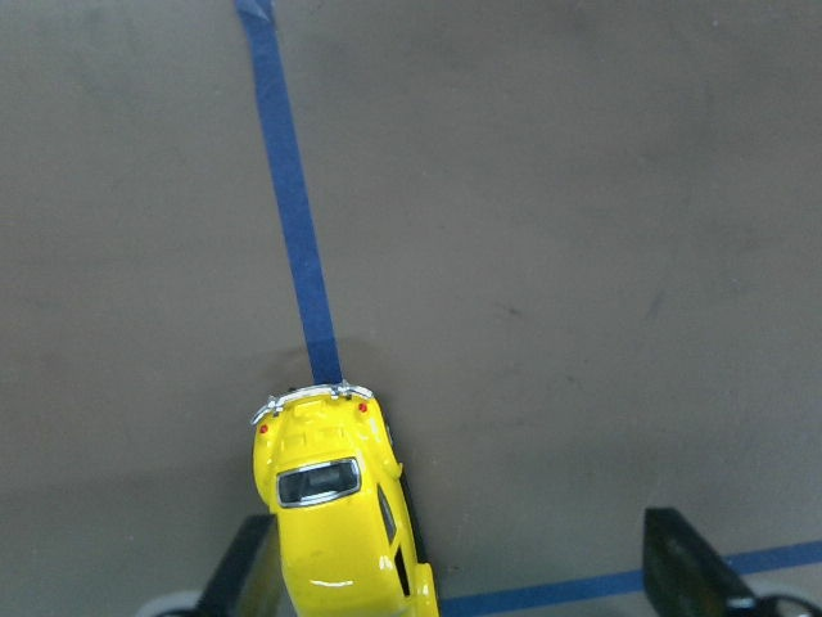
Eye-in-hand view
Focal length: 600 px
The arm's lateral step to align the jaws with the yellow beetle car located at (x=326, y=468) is 38 millimeters to the left.
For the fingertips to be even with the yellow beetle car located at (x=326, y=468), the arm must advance 23 millimeters.
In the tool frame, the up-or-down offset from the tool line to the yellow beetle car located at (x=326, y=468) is 6 millimeters up.
